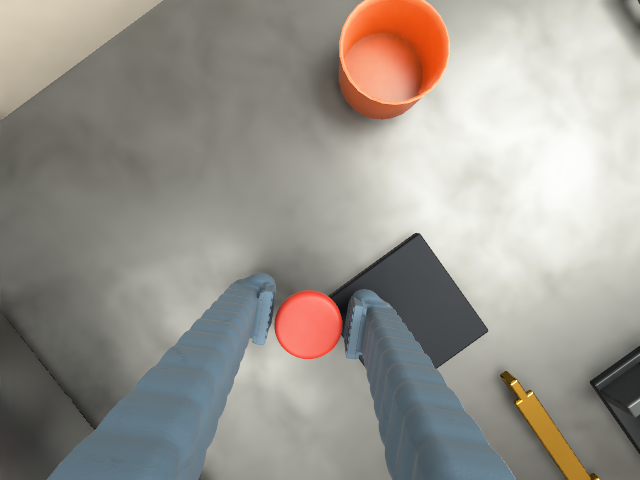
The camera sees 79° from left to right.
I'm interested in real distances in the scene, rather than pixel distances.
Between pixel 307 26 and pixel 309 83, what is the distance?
45 mm

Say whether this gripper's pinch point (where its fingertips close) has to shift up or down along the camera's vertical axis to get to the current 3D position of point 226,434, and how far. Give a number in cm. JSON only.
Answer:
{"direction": "down", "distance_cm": 10.7}

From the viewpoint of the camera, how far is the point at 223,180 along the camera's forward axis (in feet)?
1.034

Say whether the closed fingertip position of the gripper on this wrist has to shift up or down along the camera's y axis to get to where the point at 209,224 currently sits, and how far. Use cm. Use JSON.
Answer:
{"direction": "up", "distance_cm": 6.9}

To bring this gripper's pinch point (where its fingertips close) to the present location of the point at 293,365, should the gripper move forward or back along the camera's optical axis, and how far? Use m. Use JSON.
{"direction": "forward", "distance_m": 0.026}

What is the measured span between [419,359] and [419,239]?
0.493 ft

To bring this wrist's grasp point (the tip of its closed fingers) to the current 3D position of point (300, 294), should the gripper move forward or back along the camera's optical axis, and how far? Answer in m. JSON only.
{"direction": "back", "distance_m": 0.028}

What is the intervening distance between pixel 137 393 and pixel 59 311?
26.7cm

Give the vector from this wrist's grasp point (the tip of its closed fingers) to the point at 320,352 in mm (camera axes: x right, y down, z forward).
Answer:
(8, 22, -28)

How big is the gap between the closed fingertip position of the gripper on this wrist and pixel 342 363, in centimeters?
6.0

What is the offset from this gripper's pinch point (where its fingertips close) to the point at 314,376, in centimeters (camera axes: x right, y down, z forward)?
(0.3, 5.8, 2.7)

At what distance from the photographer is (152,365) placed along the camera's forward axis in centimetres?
32.1

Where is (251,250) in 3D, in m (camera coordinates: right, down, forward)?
(-0.056, 0.009, 0.318)

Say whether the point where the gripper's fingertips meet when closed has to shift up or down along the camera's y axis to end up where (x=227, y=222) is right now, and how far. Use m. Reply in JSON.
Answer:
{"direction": "up", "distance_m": 0.071}

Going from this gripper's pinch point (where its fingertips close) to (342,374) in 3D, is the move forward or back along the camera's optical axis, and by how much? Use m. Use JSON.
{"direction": "forward", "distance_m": 0.027}

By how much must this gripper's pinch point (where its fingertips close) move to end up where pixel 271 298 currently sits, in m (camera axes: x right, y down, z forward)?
(-0.025, -0.017, -0.034)

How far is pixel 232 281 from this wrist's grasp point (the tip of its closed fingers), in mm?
72

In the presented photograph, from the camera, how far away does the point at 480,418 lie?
329mm

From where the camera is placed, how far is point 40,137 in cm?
31.1

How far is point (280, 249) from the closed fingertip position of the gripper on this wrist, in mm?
59
